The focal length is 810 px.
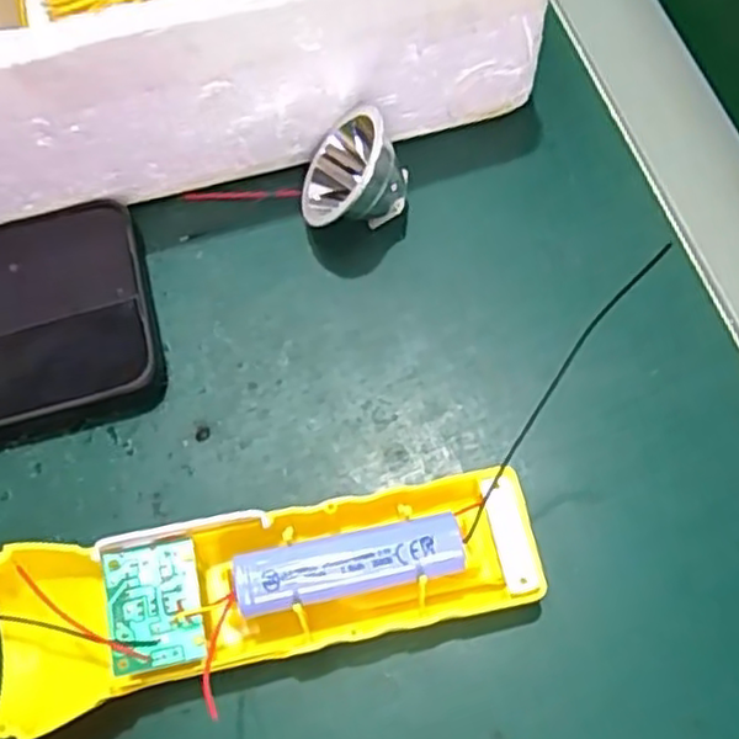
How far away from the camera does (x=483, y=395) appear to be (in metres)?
0.284

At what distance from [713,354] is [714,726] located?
123mm

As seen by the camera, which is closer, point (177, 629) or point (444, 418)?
point (177, 629)

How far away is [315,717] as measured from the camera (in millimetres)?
245

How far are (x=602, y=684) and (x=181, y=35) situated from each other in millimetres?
234

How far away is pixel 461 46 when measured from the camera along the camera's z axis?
11.30 inches

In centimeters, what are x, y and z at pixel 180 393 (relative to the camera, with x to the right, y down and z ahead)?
(-6.6, 0.9, 29.0)

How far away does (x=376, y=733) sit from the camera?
24.2 centimetres

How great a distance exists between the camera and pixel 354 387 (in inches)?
11.31

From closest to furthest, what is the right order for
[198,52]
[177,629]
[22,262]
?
[177,629], [198,52], [22,262]

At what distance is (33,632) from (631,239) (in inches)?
9.59

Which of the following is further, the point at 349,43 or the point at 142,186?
the point at 142,186

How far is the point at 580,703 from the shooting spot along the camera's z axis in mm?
237

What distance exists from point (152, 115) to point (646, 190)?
0.180 metres

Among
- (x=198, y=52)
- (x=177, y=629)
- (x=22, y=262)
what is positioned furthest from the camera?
(x=22, y=262)

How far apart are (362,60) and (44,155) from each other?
112mm

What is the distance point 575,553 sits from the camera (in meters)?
0.257

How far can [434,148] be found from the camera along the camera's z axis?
327 millimetres

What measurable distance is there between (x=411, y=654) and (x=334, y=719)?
31 millimetres

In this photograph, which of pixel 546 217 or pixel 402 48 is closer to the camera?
pixel 402 48

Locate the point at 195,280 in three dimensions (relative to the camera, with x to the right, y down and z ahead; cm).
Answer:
(-6.4, -3.3, 31.0)

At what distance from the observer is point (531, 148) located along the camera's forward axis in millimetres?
322

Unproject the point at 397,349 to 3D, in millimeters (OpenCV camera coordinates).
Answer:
(10, -7, 294)
